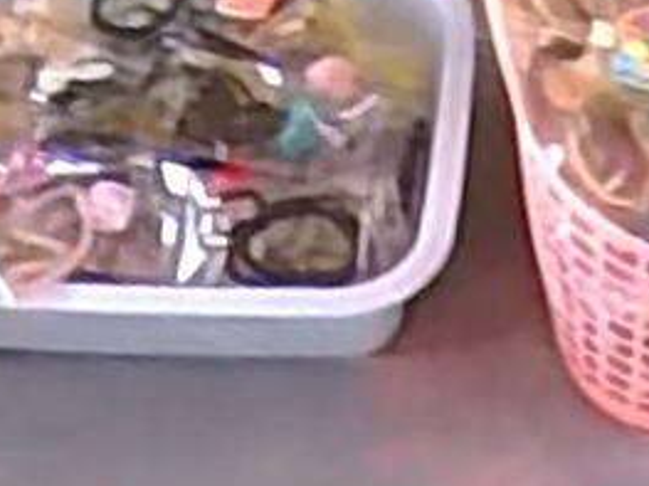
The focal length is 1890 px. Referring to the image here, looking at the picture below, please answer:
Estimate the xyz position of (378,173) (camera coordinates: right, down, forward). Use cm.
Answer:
(2.3, -2.9, 81.1)

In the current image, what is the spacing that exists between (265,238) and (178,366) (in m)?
0.088

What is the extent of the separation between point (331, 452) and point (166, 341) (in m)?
0.097

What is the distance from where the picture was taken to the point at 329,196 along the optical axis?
0.799 meters

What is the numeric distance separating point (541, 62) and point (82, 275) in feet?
0.676

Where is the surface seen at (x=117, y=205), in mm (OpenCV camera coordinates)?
(-84, -15, 795)

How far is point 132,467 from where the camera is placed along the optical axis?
2.666 ft

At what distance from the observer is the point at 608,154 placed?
0.713 m

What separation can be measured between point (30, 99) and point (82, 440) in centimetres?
14.7

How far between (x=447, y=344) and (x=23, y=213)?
0.621ft

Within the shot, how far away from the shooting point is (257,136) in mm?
804

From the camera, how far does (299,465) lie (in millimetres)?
800

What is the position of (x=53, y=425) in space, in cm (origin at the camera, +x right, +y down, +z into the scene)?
(-11.5, 7.8, 83.1)

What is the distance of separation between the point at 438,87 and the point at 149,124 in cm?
13.2

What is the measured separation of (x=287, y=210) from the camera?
0.795 m

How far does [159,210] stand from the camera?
0.791 metres

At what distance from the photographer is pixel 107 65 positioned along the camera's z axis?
0.837 m

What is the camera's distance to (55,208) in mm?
802
